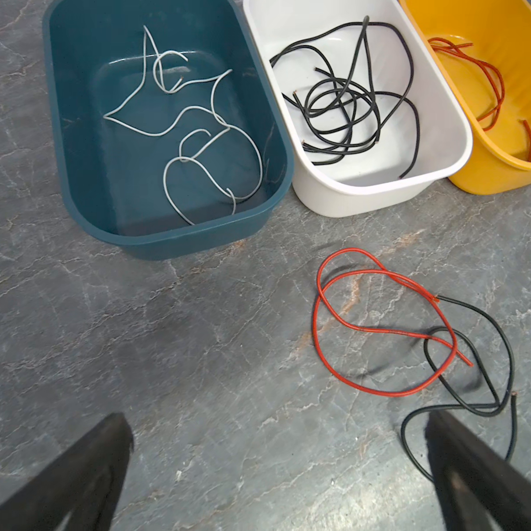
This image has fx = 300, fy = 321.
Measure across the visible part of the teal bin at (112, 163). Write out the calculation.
True size: about 16.5 cm
Opposite edges: (53, 136), (278, 110)
Size in pixels = sqrt((278 - 53)^2 + (136 - 110)^2) = 226 px
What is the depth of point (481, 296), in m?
0.287
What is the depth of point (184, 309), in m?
0.249
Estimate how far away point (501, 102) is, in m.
0.360
